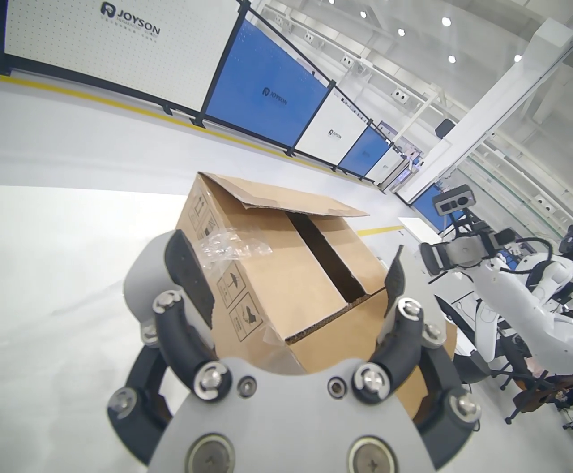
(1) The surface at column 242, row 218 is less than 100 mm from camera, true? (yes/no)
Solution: No
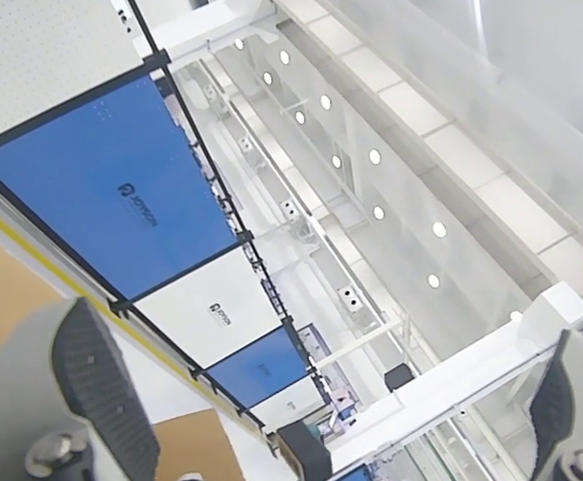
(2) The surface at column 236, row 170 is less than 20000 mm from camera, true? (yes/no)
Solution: Yes
